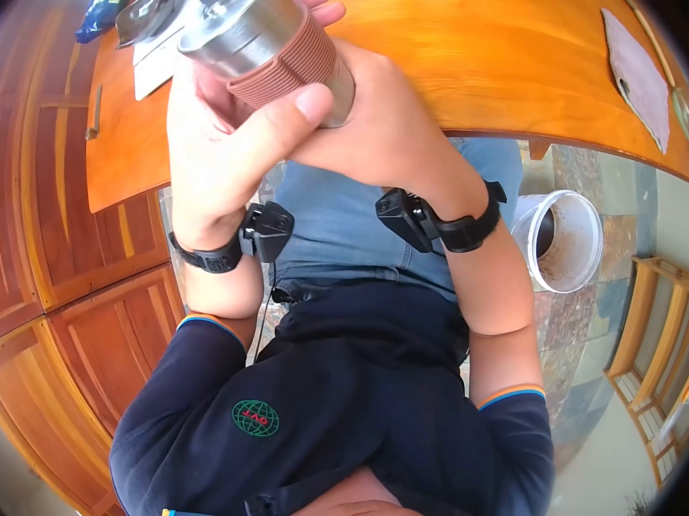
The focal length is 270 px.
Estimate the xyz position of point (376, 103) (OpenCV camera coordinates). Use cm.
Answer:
(1.9, -8.4, 12.7)

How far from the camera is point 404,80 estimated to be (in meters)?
0.126

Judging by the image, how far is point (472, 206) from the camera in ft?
0.539

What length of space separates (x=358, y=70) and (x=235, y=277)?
0.203 meters

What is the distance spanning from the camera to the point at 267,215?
0.201 metres

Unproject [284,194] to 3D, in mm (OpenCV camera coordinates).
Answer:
(-104, -113, 452)

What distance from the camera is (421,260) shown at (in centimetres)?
38.1

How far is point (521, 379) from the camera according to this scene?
208mm

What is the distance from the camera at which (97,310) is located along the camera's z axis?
28.76 inches

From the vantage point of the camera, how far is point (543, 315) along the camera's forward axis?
0.874 m

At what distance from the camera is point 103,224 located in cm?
80.5

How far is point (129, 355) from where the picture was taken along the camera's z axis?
0.770 m

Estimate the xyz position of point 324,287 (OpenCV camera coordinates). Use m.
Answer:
(-0.031, 0.045, 0.400)

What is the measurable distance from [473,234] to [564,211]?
855 mm
